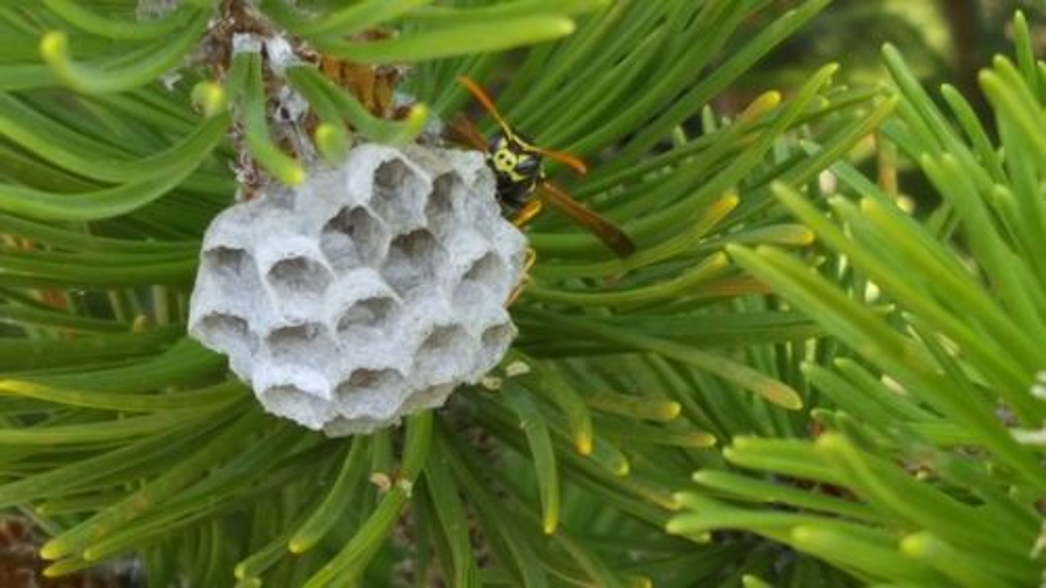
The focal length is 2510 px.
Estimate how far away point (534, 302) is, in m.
0.199
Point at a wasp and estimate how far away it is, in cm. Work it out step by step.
Position in the image: (532, 176)
Edge pixels: (459, 82), (626, 256)
Size in the image = √((626 - 459)² + (256 - 82)²) = 241 px
Actual size ≈ 1.8 cm
Depth = focal length × actual size / size in the image = 2510 × 1.8 / 241 = 18.7 cm
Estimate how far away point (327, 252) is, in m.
0.175
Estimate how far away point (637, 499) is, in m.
0.191
